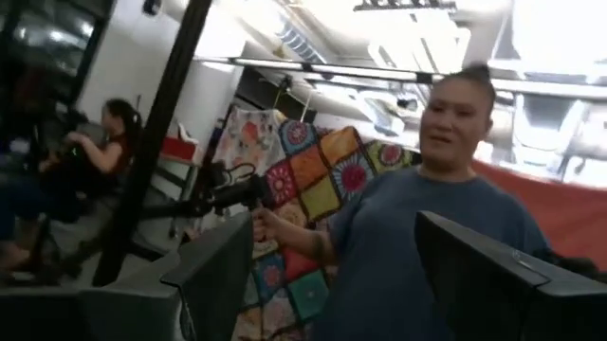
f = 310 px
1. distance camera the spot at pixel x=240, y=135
Its depth is about 1.12 meters.
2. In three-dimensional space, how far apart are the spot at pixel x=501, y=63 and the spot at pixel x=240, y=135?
roughly 2.15 meters
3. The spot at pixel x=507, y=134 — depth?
It's 3.06 meters away.
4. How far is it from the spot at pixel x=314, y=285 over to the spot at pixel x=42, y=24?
I get 3.60 meters.
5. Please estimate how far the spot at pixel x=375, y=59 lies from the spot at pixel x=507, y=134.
Roughly 1.54 meters.
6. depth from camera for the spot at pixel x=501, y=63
About 2.26 meters.
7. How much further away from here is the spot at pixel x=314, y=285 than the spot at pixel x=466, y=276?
Roughly 0.79 meters farther from the camera.
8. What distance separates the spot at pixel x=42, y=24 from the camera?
The spot at pixel x=42, y=24 sits about 2.84 meters away.
